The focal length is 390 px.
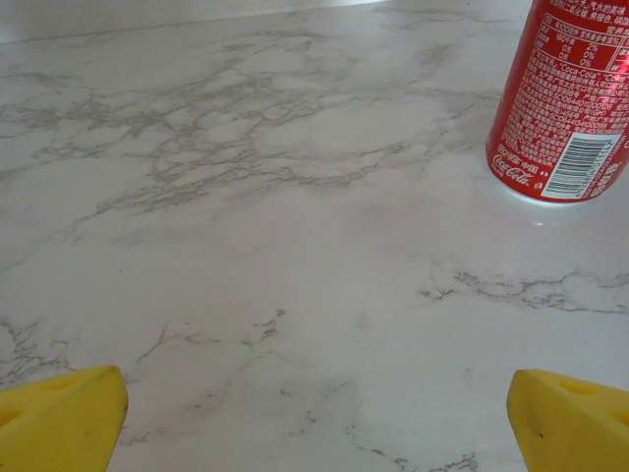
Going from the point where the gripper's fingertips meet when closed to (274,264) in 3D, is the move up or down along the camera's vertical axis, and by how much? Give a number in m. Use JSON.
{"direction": "up", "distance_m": 0.024}

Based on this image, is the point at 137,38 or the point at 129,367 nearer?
the point at 129,367

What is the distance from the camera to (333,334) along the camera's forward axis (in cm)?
16.8

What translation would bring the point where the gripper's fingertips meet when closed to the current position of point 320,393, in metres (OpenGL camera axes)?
(0.002, -0.025, -0.059)

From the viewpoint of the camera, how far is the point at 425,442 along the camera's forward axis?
0.139 metres

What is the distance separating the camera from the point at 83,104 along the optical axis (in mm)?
309

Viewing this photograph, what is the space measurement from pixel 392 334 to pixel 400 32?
0.293 meters

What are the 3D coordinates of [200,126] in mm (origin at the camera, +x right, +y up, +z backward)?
(-82, 81, -276)

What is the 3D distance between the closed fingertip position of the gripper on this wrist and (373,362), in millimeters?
72

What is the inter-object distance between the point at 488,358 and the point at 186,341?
129 mm

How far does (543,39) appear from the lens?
154 mm

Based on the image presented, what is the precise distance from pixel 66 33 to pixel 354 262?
414 millimetres

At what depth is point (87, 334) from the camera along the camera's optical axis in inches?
6.98

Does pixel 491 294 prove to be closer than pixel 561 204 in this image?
Yes

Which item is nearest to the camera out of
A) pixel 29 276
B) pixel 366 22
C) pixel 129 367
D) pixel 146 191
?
pixel 129 367

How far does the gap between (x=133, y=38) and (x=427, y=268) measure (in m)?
0.374

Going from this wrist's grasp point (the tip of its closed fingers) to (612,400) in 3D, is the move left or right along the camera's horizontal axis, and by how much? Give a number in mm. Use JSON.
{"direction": "right", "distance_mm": 56}

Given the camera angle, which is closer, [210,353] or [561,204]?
[210,353]

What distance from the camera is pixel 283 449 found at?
141 millimetres

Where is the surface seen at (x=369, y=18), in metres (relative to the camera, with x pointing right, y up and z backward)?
(0.053, 0.213, -0.371)

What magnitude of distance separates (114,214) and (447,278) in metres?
0.188

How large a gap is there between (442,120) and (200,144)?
0.539ft

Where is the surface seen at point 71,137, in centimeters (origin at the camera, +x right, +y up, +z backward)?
(-17.8, 7.5, -28.1)

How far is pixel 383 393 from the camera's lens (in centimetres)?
15.1

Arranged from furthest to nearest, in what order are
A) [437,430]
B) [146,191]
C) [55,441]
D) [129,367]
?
[146,191] > [129,367] > [437,430] > [55,441]

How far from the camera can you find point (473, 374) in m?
0.153

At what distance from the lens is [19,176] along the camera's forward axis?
0.840 ft
